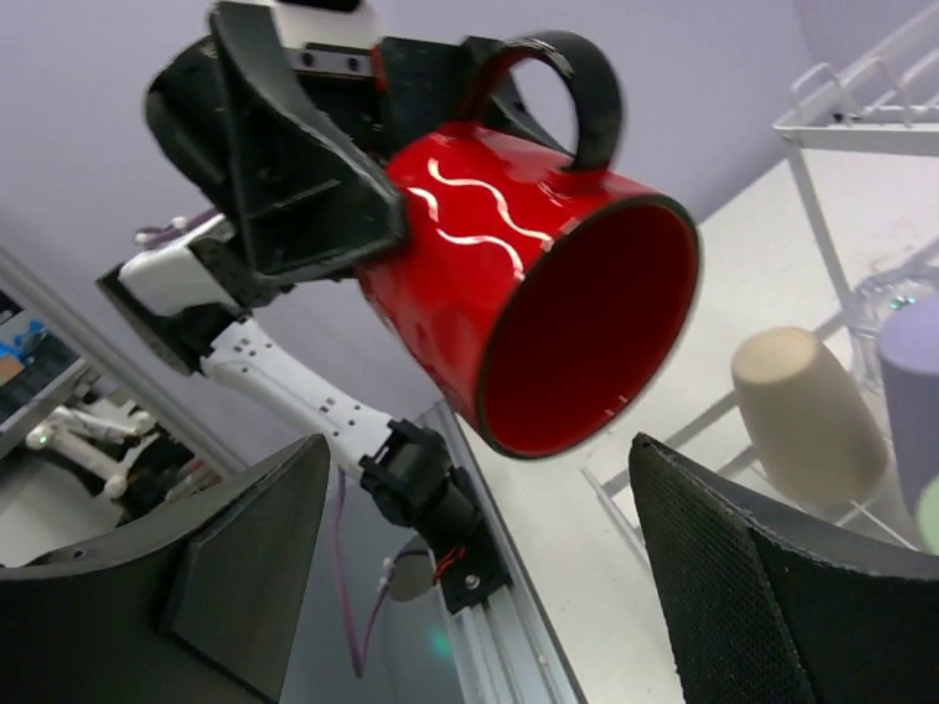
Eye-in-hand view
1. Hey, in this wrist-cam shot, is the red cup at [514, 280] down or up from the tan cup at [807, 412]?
Up
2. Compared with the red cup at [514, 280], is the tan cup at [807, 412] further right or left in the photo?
Right
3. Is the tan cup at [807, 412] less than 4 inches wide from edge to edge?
Yes
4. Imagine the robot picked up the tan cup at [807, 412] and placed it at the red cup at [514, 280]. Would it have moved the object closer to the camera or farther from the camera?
Closer
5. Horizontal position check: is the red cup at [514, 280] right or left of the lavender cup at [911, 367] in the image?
Left
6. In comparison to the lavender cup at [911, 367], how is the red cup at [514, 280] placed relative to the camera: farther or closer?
Closer
